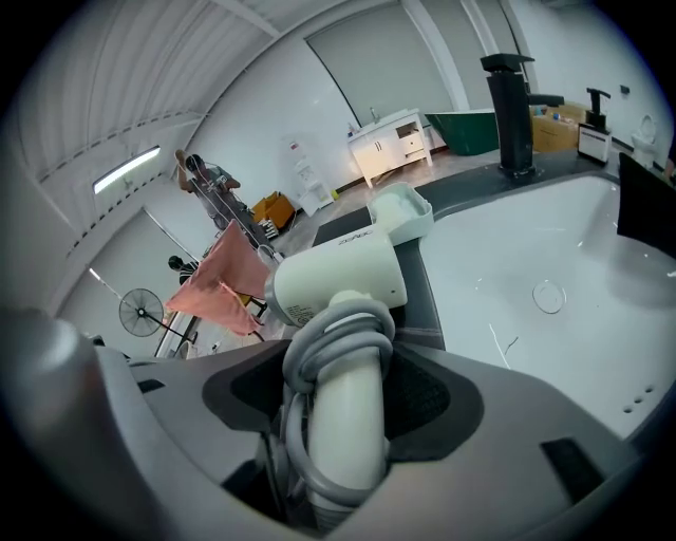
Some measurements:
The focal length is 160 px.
the hair dryer located at x=343, y=280 distance from lens:
106 millimetres
pixel x=254, y=137 camera range:
2172 millimetres
pixel x=263, y=142 or pixel x=200, y=311 in front:
pixel x=200, y=311
